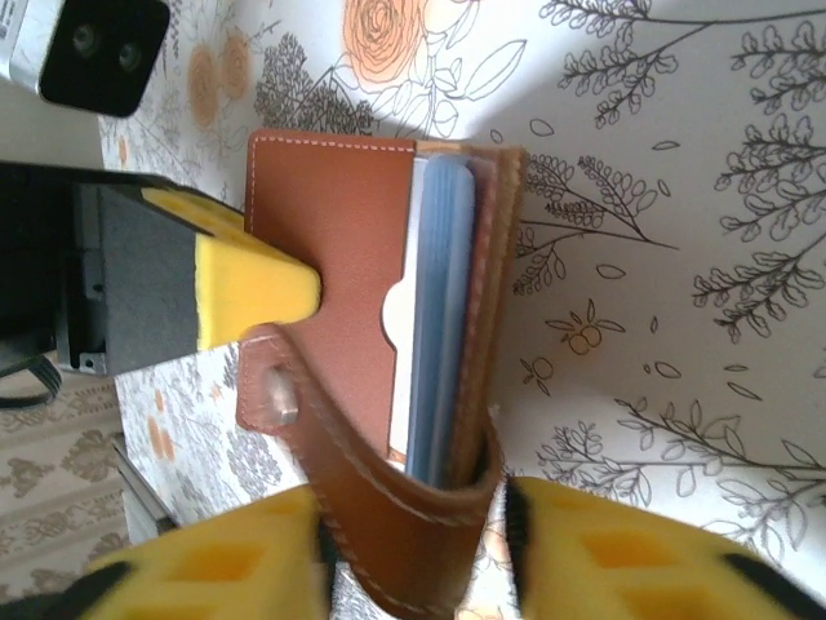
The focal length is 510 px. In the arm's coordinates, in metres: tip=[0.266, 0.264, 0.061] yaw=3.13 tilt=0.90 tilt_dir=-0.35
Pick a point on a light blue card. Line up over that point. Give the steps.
Light blue card: at (448, 257)
Going straight down, the gripper lands at: (569, 430)
Error right in the picture ≈ -0.012 m
Error up in the picture ≈ 0.043 m
Picture right, in the arm's axes = (cos(yaw), sin(yaw)) = (cos(3.13), sin(3.13)) = (-1.000, 0.012)
Picture up, in the arm's axes = (-sin(yaw), cos(yaw)) = (-0.012, -1.000)
Move = error right × picture right + error up × picture up = -0.012 × (-1.000, 0.012) + 0.043 × (-0.012, -1.000) = (0.011, -0.043) m
Goal = tip + move = (0.266, 0.264) + (0.011, -0.043) = (0.277, 0.221) m
Length of the move = √(0.011² + (-0.043)²) = 0.044 m
Already lined up (within 0.02 m)? 0.044 ≥ 0.02, so no
